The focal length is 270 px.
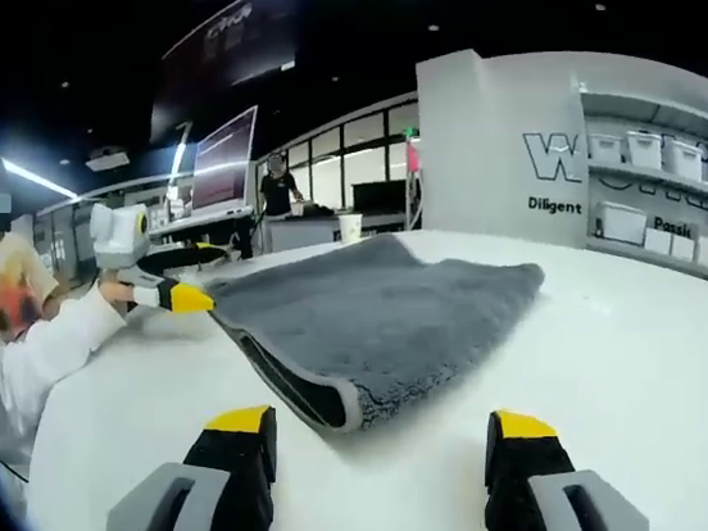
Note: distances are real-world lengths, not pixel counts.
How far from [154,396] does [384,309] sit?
0.21 meters

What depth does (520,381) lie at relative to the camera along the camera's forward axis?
0.494 feet

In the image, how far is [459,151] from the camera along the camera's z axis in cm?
245.9

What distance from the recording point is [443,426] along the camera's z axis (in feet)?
0.41

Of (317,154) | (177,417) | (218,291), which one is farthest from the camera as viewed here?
(317,154)

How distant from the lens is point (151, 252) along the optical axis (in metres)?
0.30

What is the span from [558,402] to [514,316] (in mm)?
126

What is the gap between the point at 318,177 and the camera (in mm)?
5168

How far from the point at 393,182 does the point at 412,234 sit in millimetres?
2668

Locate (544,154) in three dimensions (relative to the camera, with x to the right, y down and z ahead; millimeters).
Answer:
(1712, -1075, 1895)

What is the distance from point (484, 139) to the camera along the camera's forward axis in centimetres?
226.2

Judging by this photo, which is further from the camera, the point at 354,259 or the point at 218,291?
the point at 354,259

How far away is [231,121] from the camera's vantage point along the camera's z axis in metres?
0.58

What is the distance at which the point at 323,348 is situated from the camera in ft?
0.59

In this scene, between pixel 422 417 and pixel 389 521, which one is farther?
pixel 422 417

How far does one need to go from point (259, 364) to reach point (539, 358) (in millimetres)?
225

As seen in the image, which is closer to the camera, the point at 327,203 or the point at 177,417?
the point at 177,417

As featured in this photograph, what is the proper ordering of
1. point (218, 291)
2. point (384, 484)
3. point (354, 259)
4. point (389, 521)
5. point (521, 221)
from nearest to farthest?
point (389, 521) < point (384, 484) < point (218, 291) < point (354, 259) < point (521, 221)

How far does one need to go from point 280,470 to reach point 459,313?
0.602 ft

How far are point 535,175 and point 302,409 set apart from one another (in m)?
2.70

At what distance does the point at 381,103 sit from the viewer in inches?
143.45

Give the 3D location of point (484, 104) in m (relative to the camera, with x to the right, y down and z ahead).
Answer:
(1.258, -1.659, 2.152)

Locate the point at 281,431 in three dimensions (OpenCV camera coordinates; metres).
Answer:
(-0.043, 0.092, 0.129)
